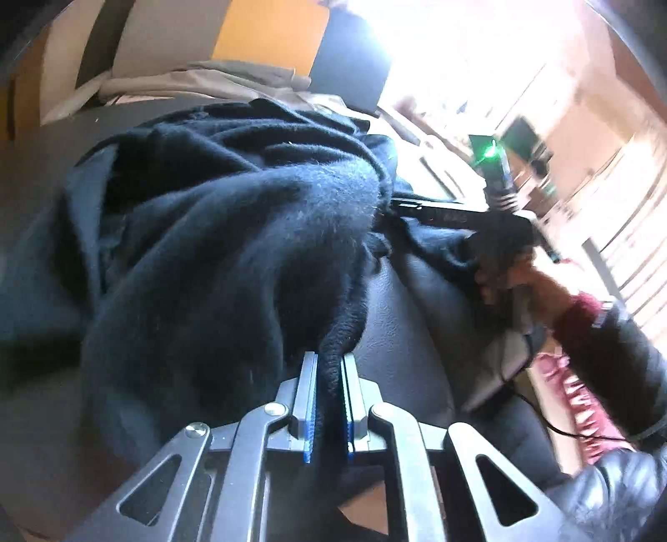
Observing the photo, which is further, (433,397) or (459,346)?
(459,346)

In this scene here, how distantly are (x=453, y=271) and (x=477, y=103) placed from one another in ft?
5.88

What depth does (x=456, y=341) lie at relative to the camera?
23.2cm

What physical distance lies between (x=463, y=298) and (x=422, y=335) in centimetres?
8.9

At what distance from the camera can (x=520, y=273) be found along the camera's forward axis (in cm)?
22.8

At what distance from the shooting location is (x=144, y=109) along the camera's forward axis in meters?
0.28

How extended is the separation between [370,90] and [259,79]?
1.756 feet

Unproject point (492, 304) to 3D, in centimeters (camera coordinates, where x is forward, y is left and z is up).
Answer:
(27.4, -20.5, -1.8)

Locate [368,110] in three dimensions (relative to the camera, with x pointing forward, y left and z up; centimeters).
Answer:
(95.4, -18.2, 82.1)

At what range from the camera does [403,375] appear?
0.19 meters

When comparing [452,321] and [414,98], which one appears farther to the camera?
[414,98]

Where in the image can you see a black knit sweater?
(234, 234)

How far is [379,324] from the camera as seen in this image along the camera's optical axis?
0.21 m

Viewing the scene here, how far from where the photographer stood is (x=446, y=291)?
264 mm

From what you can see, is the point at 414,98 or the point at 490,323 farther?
the point at 414,98

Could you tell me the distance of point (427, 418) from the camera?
0.18 meters

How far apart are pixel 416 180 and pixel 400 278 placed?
0.32 meters

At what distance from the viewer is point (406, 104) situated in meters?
1.25
